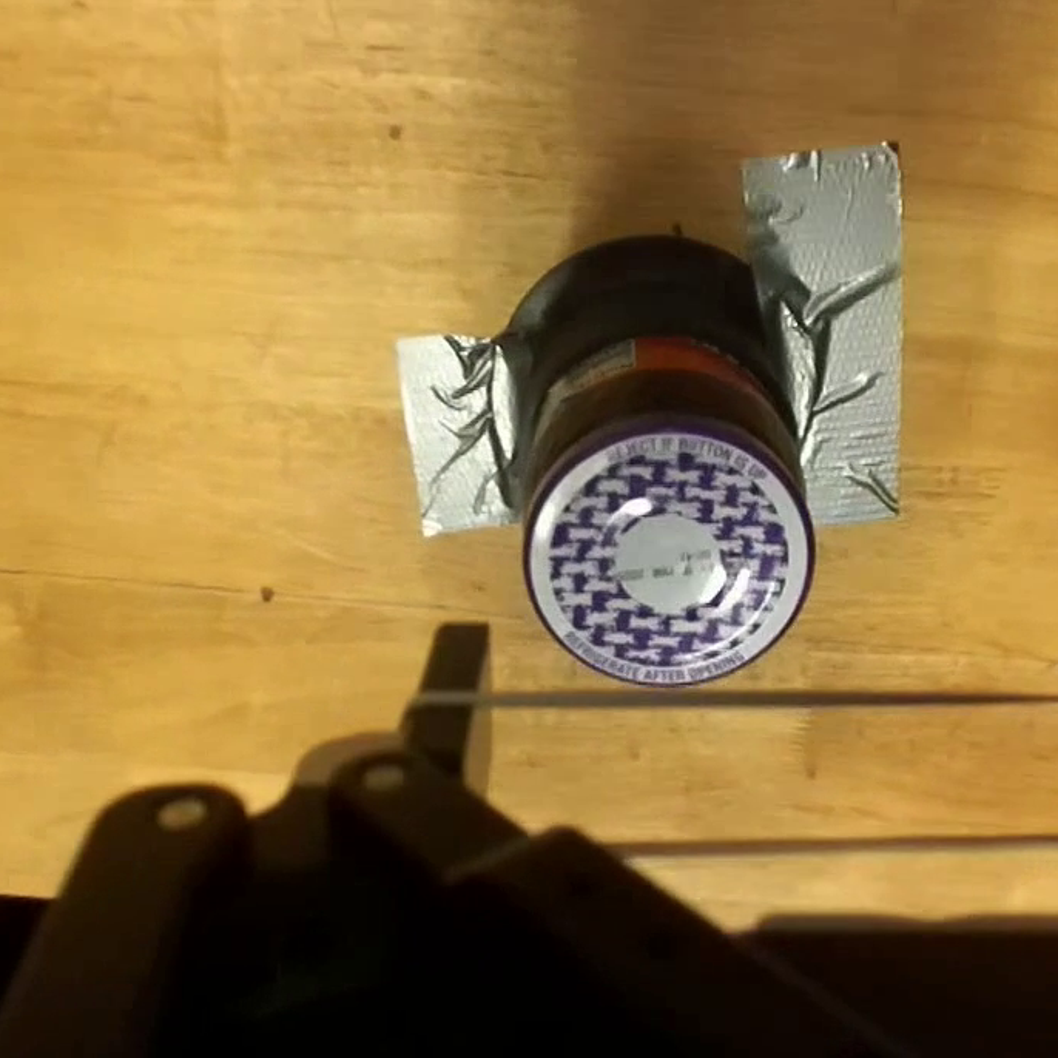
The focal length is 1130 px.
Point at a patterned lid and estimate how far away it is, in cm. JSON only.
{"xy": [670, 520], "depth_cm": 24.1}
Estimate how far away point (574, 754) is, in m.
0.43
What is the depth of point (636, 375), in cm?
26.0
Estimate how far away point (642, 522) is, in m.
0.24
